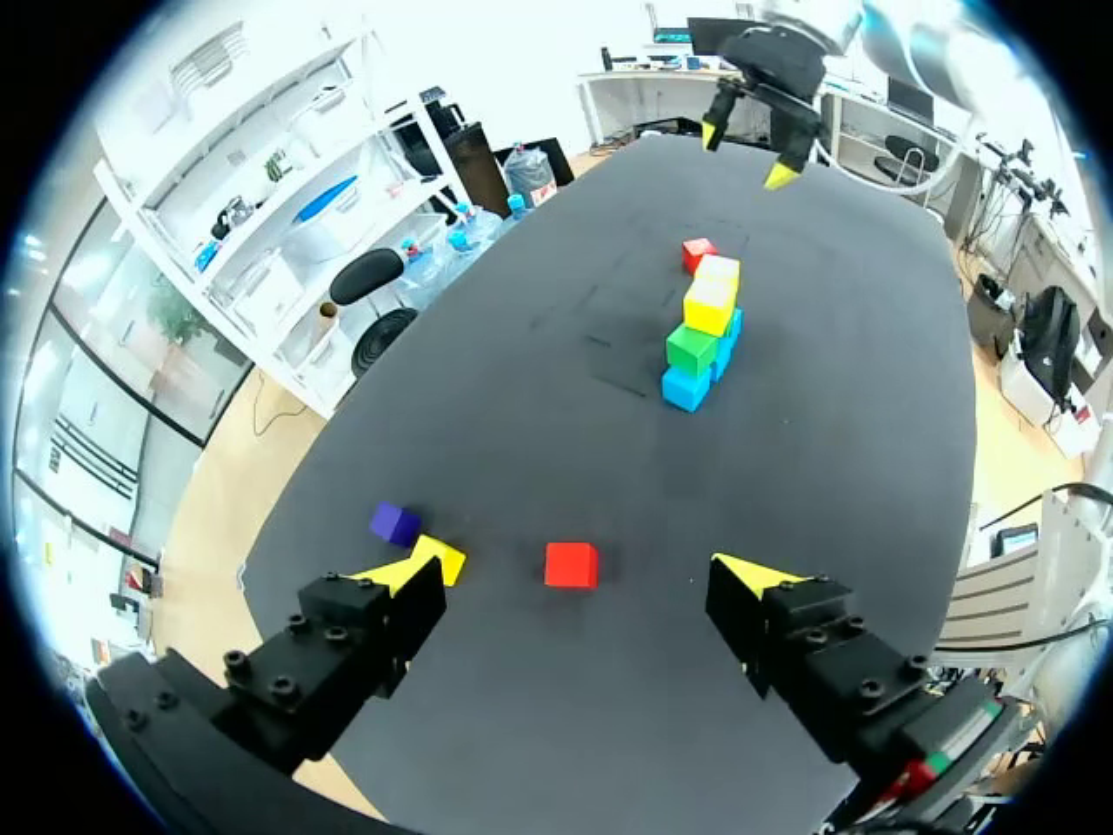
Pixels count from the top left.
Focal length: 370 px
- Which would be the incorrect pick if the instruction was 'take the one on the right in this view', the purple cube @ x=392, y=522 or the red cube @ x=569, y=561? Return JSON.
- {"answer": "the purple cube"}
- Which side of the purple cube @ x=392, y=522 is the inner side, facing the blue cube @ x=686, y=390, in the image, right or left? Return JSON.
- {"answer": "right"}
- Which of the green cube @ x=689, y=348 or the red cube @ x=569, y=561 leaves more empty space between itself and the bottom of the image? Return JSON.
- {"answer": "the green cube"}
